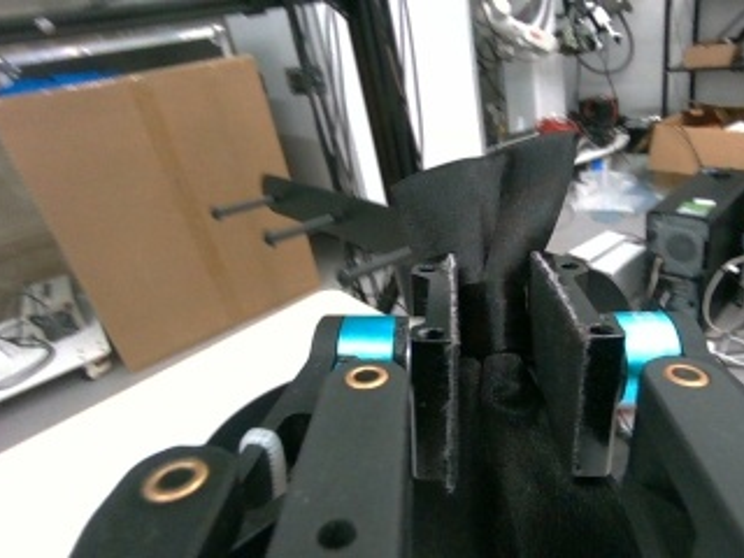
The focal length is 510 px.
If I pad the canvas so the black cloth @ (496, 203) ends up centred, which side needs the extra padding, left or right? right
To find the black cloth @ (496, 203) in a copy of this photo flipped top-to-bottom, should you look on the left or right? right
